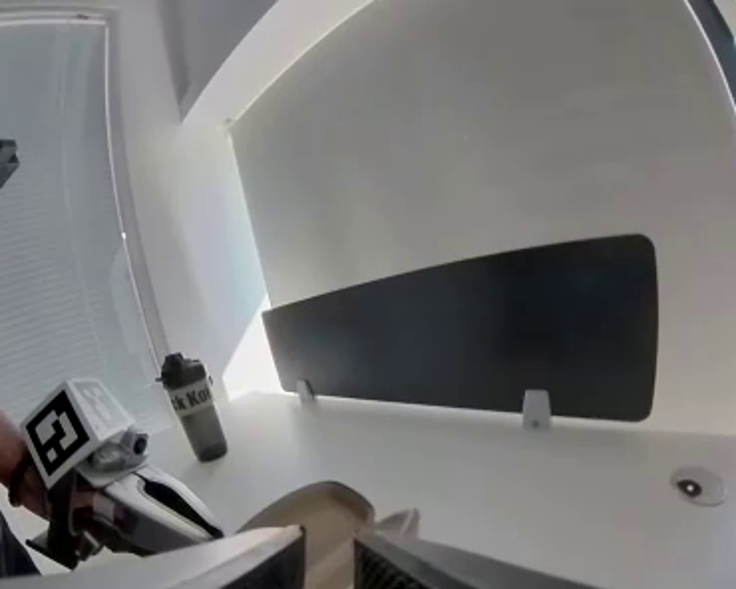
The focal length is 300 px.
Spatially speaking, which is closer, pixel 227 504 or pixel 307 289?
pixel 227 504

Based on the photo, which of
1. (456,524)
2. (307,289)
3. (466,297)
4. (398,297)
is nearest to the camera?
(456,524)

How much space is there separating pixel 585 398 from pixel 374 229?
57.9cm

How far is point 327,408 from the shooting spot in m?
0.650

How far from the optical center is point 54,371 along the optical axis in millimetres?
547

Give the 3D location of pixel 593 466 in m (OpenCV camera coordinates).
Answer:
(0.285, 0.188, 0.285)

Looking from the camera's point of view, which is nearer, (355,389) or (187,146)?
(355,389)

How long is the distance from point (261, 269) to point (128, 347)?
1.710 feet

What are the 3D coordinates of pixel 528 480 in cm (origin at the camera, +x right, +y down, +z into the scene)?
(19.9, 20.7, 29.3)

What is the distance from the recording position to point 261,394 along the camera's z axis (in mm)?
877

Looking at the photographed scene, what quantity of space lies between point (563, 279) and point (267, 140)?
37.73 inches

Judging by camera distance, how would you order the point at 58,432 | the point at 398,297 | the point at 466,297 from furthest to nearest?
the point at 398,297, the point at 466,297, the point at 58,432

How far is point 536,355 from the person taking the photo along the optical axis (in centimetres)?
40.5

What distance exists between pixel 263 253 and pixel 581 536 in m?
1.081

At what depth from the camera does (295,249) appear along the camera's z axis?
3.093ft

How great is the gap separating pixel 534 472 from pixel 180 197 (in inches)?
46.48

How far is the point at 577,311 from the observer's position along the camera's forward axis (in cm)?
37.0

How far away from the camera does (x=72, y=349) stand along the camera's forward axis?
600 millimetres

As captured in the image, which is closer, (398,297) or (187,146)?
(398,297)

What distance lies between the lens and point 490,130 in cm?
59.5

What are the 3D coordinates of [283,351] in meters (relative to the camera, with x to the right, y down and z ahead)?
(-0.224, 0.145, 0.763)

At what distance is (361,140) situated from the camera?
0.765 metres

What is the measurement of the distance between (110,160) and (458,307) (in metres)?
1.117
